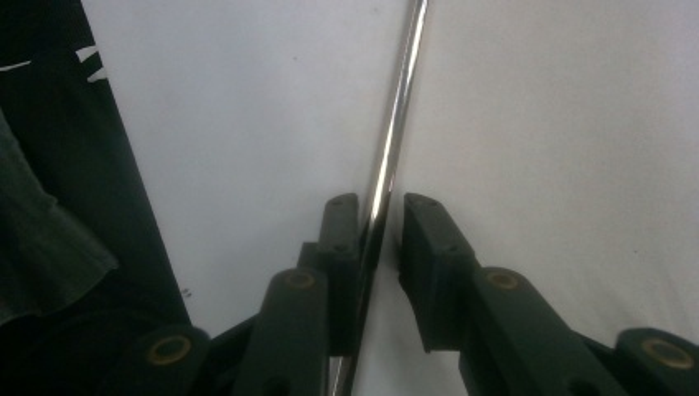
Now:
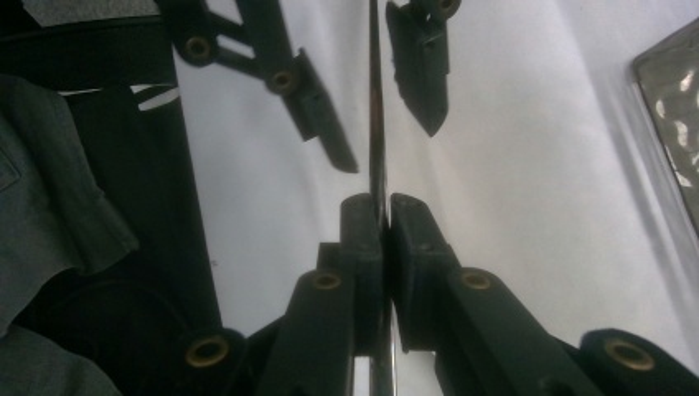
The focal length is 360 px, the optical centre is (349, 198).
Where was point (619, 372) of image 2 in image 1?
on the gripper
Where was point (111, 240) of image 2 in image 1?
[80, 259]
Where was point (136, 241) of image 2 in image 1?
[112, 259]
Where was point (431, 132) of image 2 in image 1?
moved
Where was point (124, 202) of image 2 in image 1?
[86, 208]
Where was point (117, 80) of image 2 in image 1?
[67, 47]
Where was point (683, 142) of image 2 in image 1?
out of view
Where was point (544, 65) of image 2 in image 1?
out of view
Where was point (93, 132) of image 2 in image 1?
[28, 119]
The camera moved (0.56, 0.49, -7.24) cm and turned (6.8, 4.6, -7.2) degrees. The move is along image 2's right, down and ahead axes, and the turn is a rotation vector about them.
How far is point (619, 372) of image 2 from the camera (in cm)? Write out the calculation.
Same point in image 1: it moves with the camera, so can't triangulate
Estimated depth: about 4.9 cm
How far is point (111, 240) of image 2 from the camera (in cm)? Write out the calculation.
Same point in image 1: (80, 259)
Lens distortion: small
Without the rotation = (80, 259) rotated by (-6.8, -4.6, 7.2) degrees = (16, 270)
Shift in x = 16 - 111 = -95 px
Pixels from centre = 16 - 349 = -333 px
Depth = (focal length * move right - pixels from centre * move ahead) / shift = (360 * 0.56 - (-333) * (-7.24)) / (-95) = (201.6 - 2410.92) / (-95) = -2209.32 / (-95) = 23.3 cm
